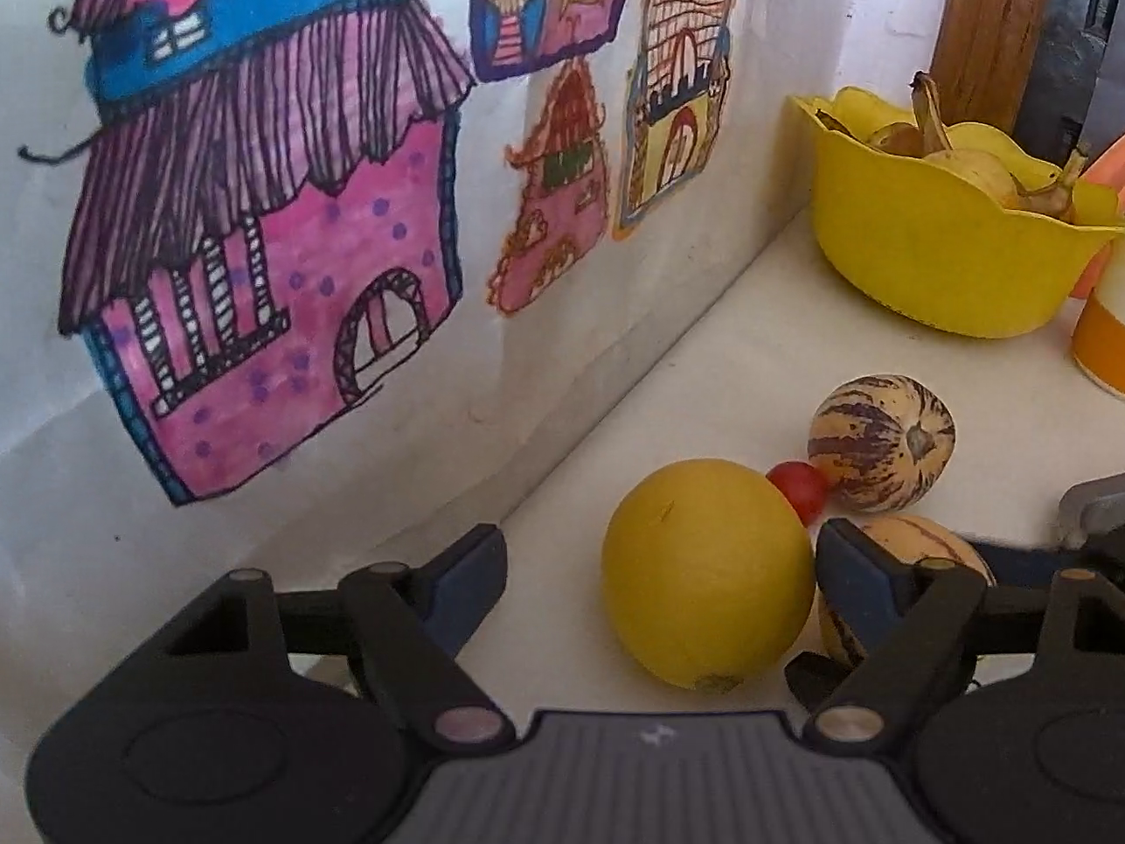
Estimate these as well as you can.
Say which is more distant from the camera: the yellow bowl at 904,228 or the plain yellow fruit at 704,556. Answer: the yellow bowl
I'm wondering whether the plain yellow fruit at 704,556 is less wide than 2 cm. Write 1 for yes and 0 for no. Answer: 0
